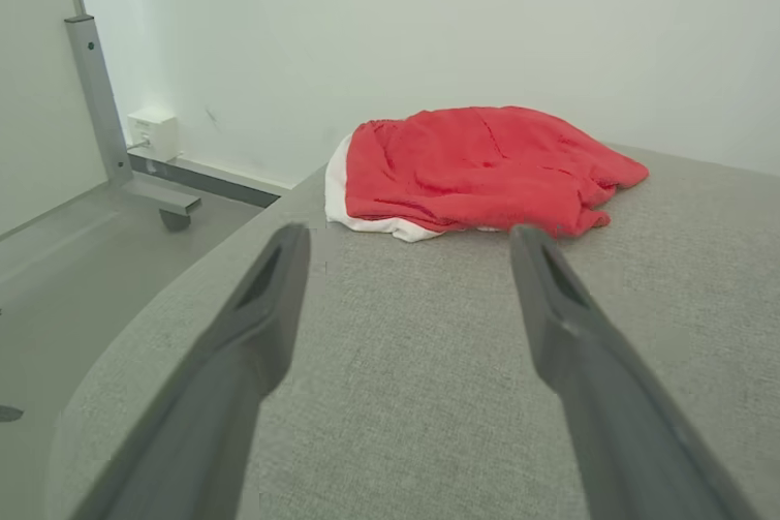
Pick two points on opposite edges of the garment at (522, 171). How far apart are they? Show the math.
Physical span: about 27.6 cm
Endpoints: (325, 179), (644, 167)
Span in the image = sqrt((644 - 325)^2 + (179 - 167)^2) = 319 px
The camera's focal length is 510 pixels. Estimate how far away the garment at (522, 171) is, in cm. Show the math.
Depth = focal length * physical span / span in the image = 510 * 27.6 / 319 = 44.1 cm
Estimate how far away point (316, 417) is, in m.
0.251
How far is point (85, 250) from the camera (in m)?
0.959
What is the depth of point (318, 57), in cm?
84.8
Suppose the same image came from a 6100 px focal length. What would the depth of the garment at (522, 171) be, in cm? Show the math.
Depth = focal length * physical span / span in the image = 6100 * 27.6 / 319 = 527.8 cm
